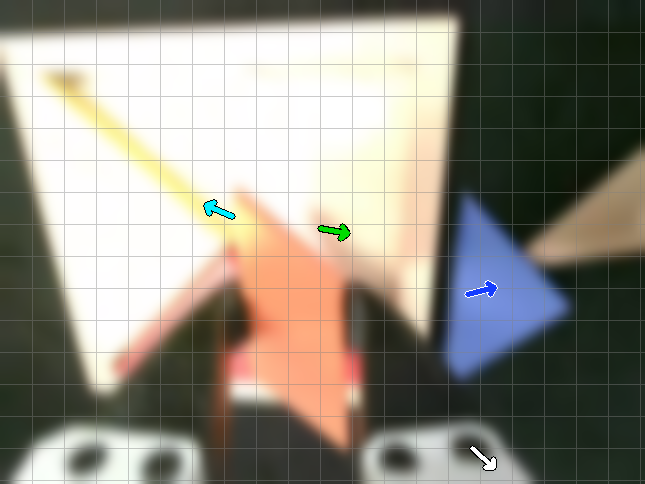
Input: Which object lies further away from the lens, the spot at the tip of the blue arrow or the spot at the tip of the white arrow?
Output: The spot at the tip of the blue arrow.
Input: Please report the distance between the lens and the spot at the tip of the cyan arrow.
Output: Around 13.9 centimetres.
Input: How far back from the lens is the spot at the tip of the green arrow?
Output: Around 13.5 centimetres.
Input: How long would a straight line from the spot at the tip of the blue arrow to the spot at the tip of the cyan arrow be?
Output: Around 9.0 centimetres.
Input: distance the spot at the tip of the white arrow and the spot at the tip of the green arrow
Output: Around 7.6 centimetres.
